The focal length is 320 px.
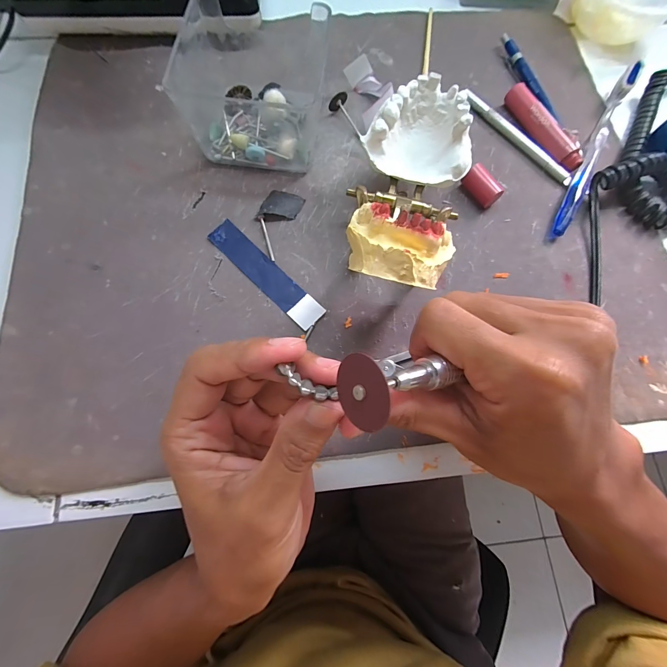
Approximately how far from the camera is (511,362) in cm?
11.1

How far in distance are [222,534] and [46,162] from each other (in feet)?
0.979

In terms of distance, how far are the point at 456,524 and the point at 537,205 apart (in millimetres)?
361

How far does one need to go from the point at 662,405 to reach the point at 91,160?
45.6 cm

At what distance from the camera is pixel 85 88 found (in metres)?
0.272

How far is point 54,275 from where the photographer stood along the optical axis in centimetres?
22.5

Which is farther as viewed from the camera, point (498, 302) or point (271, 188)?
point (271, 188)

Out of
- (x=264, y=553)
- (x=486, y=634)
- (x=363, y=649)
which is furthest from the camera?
(x=486, y=634)

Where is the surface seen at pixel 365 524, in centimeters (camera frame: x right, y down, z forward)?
(4.1, 23.9, 40.0)

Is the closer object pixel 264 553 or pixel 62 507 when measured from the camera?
pixel 264 553

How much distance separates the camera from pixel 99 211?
239 mm

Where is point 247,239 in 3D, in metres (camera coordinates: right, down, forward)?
(-0.064, -0.070, 0.238)

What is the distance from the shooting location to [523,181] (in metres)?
0.263

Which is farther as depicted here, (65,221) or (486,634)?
(486,634)

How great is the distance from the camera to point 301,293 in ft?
0.747

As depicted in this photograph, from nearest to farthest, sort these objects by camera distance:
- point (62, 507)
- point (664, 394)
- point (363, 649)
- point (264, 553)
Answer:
point (264, 553) → point (62, 507) → point (664, 394) → point (363, 649)

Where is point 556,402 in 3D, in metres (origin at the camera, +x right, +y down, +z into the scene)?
(0.074, 0.023, 0.106)

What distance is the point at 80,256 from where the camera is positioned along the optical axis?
0.230 m

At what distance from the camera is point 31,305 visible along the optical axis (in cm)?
21.7

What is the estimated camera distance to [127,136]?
0.261 metres

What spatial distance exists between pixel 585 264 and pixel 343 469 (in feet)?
0.773

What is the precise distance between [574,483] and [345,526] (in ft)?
1.144
